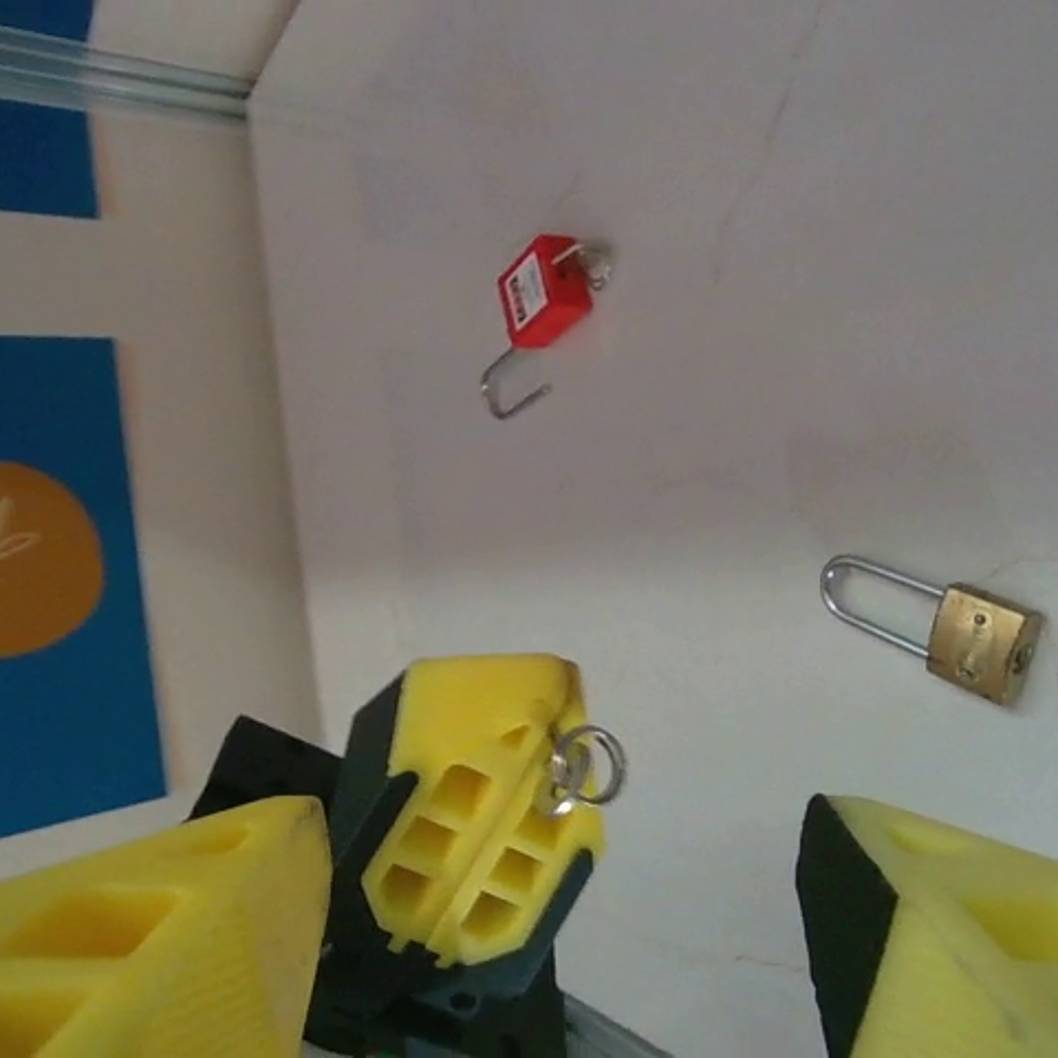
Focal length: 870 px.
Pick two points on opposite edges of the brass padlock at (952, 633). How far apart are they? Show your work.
Real size ≈ 7.6 cm
Endpoints: (821, 584), (1030, 662)
Apparent size = sqrt((1030 - 821)^2 + (662 - 584)^2) = 223 px
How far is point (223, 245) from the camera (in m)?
0.823
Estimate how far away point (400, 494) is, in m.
0.604
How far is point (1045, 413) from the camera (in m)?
0.244
